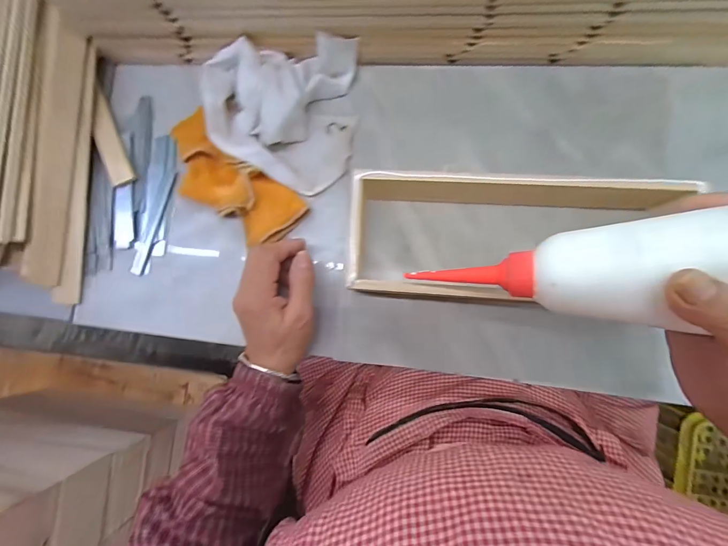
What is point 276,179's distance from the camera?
34.2cm

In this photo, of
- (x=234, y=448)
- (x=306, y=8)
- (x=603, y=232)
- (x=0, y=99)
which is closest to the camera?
(x=603, y=232)

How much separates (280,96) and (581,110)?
294 millimetres

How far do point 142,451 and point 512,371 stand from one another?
480 millimetres

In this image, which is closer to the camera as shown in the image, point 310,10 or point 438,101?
point 310,10

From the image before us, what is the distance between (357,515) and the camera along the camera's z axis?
0.583ft

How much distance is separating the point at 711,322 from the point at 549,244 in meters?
0.077

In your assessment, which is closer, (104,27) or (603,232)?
(603,232)

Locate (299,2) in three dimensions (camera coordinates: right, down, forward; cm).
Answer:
(-5.6, -23.5, 29.6)

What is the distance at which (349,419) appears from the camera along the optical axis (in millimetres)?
361

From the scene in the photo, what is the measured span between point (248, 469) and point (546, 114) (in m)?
0.424

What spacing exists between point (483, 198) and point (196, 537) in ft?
1.189

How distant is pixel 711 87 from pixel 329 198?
391 millimetres

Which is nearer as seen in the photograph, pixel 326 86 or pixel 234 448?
pixel 234 448

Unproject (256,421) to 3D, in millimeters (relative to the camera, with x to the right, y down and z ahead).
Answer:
(-88, 121, 278)

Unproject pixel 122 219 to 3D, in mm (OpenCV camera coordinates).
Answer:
(-258, -57, 362)

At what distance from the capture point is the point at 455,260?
32.9 centimetres

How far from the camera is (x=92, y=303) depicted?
364 millimetres

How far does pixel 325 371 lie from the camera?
1.331 ft

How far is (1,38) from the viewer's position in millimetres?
328

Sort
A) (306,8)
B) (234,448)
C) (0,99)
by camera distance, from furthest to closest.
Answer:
(0,99), (306,8), (234,448)

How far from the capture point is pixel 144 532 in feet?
0.806

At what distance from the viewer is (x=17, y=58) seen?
0.335m
